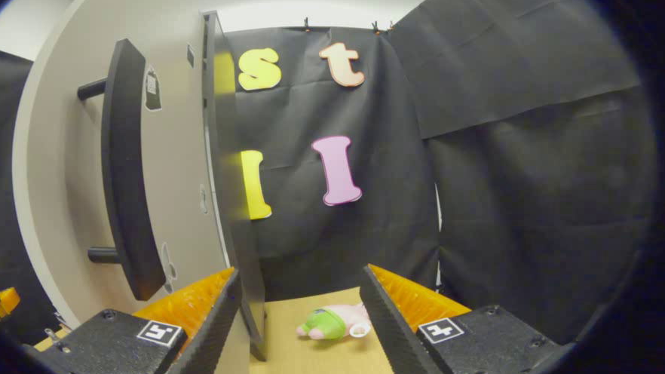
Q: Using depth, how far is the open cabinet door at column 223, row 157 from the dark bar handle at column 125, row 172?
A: 37 centimetres
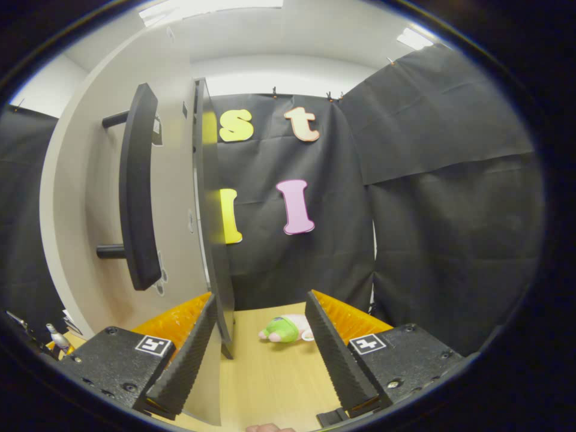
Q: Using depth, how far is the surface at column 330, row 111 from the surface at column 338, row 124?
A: 12 centimetres
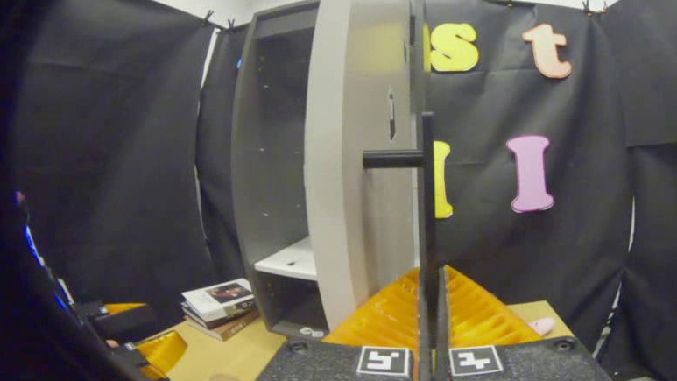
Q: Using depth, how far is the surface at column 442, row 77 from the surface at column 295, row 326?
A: 103 centimetres
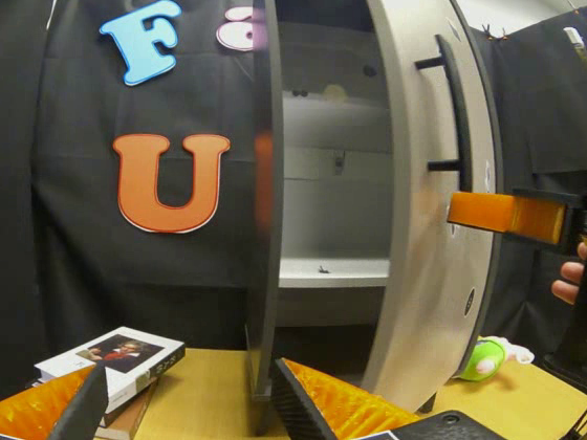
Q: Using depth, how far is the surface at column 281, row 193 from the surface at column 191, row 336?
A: 62 centimetres
